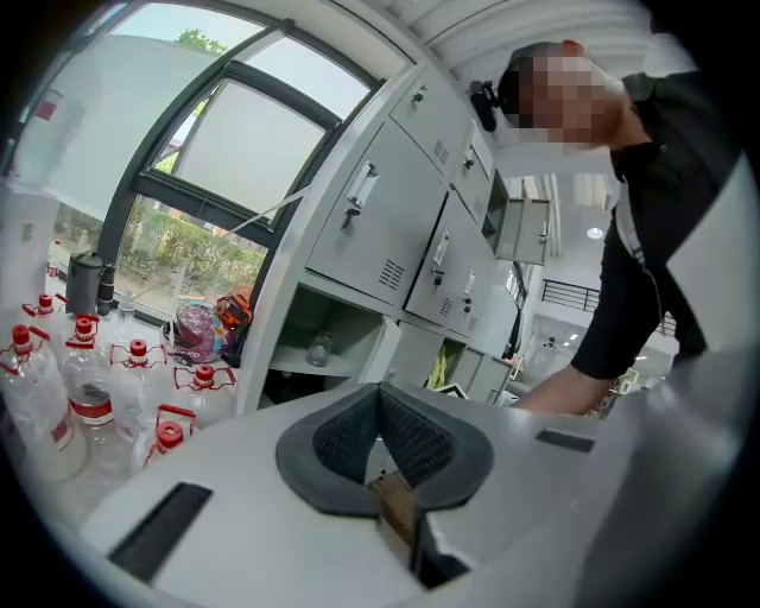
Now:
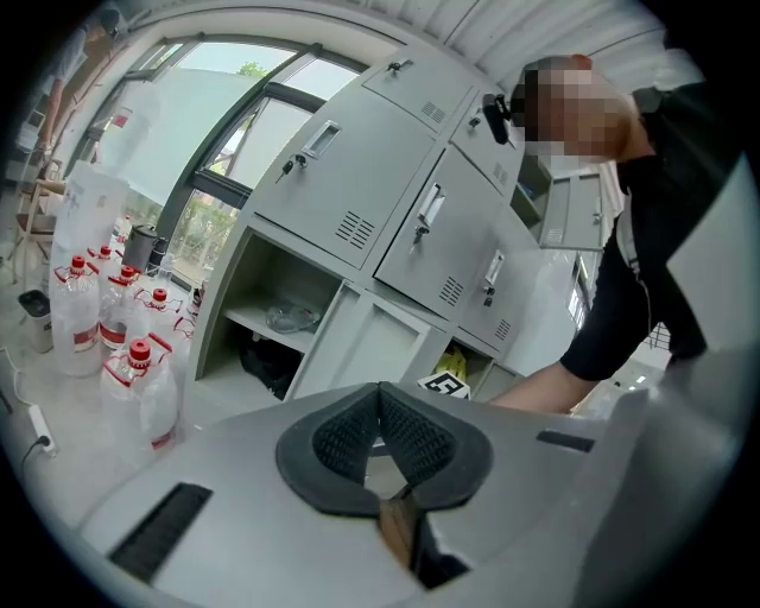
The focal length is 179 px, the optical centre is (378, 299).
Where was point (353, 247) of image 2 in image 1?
[390, 289]
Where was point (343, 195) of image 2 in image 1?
[383, 245]
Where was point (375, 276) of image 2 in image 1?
[405, 308]
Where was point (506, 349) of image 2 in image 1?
[473, 335]
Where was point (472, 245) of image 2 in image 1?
[459, 270]
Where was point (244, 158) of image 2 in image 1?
[195, 152]
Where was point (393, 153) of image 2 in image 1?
[416, 200]
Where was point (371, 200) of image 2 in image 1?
[402, 247]
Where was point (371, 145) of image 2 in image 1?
[401, 192]
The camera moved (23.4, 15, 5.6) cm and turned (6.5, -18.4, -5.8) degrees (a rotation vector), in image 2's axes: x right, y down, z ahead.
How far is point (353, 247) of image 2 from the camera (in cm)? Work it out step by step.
In image 1: (390, 289)
Lens distortion: small
Without the rotation = (390, 289) rotated by (-6.5, 18.4, 5.8) degrees = (451, 314)
Disparity in x = 451 - 353 = 98 px
Pixels from centre = 451 - 378 = 73 px
Depth = (focal length · move right - pixels from centre · move ahead) / disparity = (179 · 23.4 - 73 · 5.6) / 98 = (4188.6 - 408.8) / 98 = 3779.8 / 98 = 38.6 cm
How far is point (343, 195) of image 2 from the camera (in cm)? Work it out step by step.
In image 1: (383, 245)
Lens distortion: too large to triangulate
Depth ≈ 35.4 cm
